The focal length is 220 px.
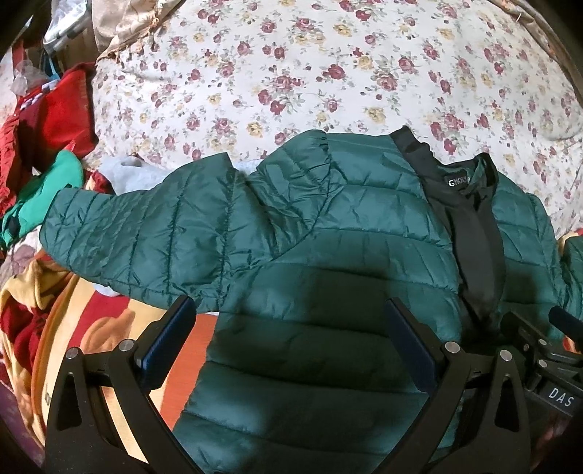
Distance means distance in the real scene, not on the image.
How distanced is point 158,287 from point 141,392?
0.15 m

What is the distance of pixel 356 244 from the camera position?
200 millimetres

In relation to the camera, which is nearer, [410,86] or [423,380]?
[423,380]

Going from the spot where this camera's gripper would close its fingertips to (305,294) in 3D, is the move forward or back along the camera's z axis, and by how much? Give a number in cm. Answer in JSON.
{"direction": "forward", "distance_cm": 4.2}

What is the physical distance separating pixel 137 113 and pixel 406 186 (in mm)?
494

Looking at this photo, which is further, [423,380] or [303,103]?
[303,103]

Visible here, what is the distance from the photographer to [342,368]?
0.437 feet

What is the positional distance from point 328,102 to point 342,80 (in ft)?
0.14

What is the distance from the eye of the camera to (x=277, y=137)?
29.0cm

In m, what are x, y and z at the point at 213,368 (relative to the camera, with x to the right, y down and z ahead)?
(-0.055, 0.093, 0.137)

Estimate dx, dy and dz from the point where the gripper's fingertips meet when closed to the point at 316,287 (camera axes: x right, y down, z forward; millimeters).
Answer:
(22, 4, 46)

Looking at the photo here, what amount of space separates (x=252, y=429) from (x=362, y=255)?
16.4 centimetres

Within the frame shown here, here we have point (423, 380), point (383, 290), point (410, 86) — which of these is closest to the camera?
point (423, 380)

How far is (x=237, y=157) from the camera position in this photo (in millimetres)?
309

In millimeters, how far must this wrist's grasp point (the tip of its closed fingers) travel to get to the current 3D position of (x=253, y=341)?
51

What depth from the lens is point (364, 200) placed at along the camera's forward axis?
0.706 ft

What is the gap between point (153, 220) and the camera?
0.19 m

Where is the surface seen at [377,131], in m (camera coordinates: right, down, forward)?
(0.119, -0.144, 0.262)

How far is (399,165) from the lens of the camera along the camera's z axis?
0.22m

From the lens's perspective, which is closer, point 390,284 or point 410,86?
point 390,284

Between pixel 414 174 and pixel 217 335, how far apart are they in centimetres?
24.9

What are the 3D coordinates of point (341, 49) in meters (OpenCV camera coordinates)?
(0.076, -0.270, 0.229)

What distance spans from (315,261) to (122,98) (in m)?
0.54

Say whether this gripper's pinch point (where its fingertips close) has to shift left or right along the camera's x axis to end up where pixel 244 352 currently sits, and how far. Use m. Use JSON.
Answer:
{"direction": "left", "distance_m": 0.031}

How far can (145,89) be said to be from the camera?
1.075 feet

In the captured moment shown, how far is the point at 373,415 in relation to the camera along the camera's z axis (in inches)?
4.22

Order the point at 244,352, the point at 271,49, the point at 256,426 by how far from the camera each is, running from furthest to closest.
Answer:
the point at 271,49, the point at 244,352, the point at 256,426
